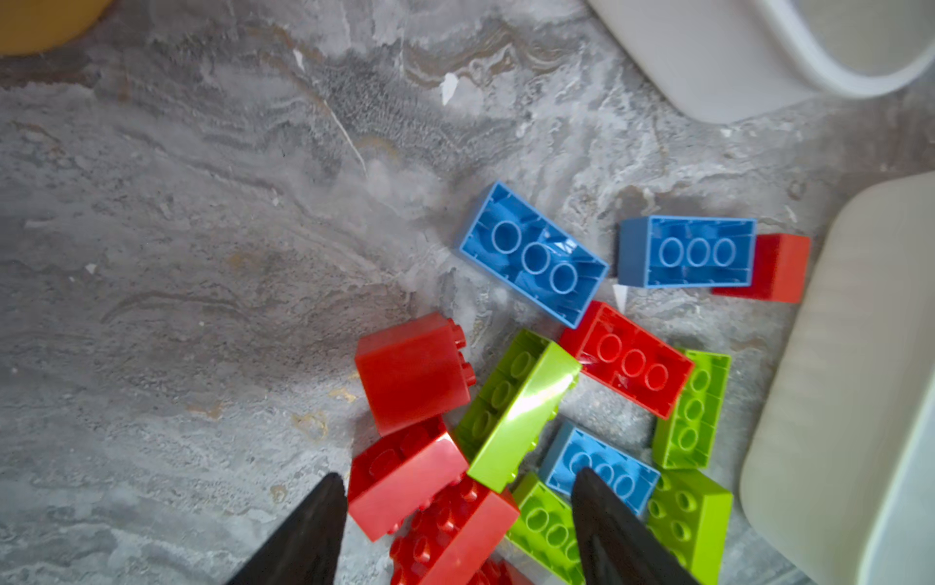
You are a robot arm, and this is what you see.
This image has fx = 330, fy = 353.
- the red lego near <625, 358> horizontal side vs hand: right
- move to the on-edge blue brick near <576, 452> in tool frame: right by 6 centimetres; down by 6 centimetres; forward by 6 centimetres
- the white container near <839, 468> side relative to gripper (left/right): right
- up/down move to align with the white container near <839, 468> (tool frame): down by 5 centimetres
